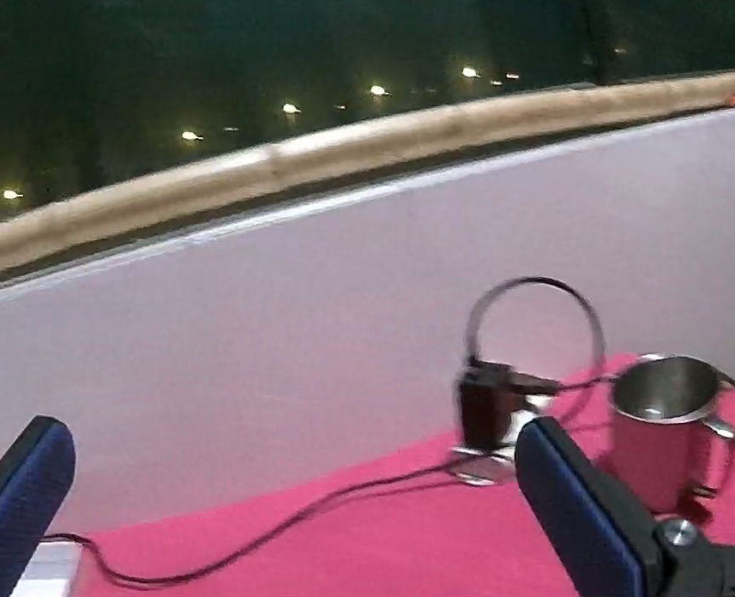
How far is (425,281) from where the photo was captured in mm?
488

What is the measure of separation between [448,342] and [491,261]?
89 mm

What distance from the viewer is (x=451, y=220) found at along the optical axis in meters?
0.485

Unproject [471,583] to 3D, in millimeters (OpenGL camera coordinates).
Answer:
(78, -199, -327)

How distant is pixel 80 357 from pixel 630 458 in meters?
0.449

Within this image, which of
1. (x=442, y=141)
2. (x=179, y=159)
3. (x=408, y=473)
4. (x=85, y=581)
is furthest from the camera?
(x=179, y=159)

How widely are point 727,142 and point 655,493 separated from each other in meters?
0.544

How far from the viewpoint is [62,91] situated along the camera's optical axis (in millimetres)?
497

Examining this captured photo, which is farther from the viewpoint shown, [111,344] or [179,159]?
[179,159]

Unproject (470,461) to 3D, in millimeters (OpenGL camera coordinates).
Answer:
(90, -138, -430)

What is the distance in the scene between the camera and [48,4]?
1.524 feet

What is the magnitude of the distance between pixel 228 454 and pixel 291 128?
367 mm

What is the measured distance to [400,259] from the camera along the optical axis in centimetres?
47.7

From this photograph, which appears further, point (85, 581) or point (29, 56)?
point (29, 56)

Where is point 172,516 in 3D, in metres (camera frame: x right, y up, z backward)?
(-0.182, -0.215, -0.457)

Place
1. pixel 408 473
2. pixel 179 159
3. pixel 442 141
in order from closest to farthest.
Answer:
pixel 408 473 < pixel 442 141 < pixel 179 159

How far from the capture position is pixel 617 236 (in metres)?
0.554

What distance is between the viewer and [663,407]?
14.79 inches

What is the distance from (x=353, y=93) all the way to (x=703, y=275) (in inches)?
20.79

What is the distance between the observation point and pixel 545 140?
21.85 inches

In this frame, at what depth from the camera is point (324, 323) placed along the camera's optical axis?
0.466 m

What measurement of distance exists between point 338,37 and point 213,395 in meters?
0.436

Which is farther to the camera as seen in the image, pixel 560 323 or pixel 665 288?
pixel 665 288
